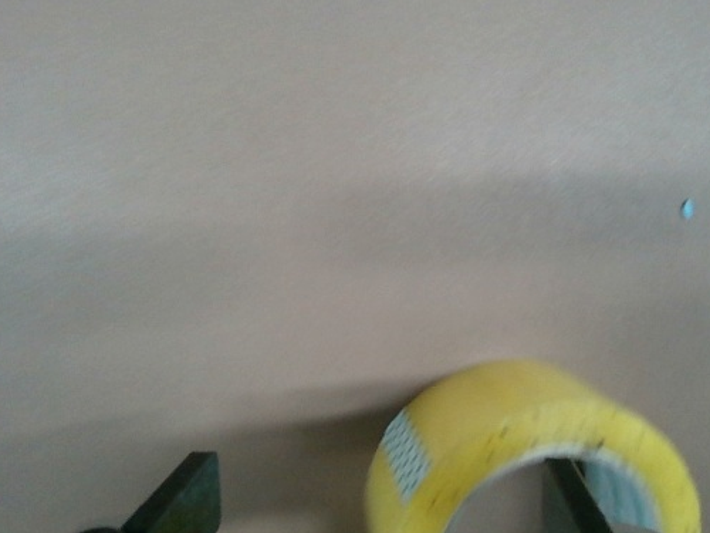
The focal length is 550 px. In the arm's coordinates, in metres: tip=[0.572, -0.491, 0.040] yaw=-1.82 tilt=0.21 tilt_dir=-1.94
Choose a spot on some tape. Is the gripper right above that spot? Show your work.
Tape: at (494, 418)
Spot straight below the gripper: (365, 433)
Gap right in the image ≈ 0.034 m
Gap up in the image ≈ 0.019 m
Image right, in the arm's axes = (cos(yaw), sin(yaw)) = (cos(-1.82), sin(-1.82)) = (-0.247, -0.969)
Image up, in the arm's axes = (-sin(yaw), cos(yaw)) = (0.969, -0.247)
Move = gap right · image right + gap up · image up = 0.034 · (-0.247, -0.969) + 0.019 · (0.969, -0.247) = (0.010, -0.038) m
New position = tip + move = (0.572, -0.491) + (0.010, -0.038) = (0.582, -0.529) m
Distance to move = √(0.010² + (-0.038)²) = 0.039 m
Lined up (within 0.02 m)? 0.039 ≥ 0.02, so no
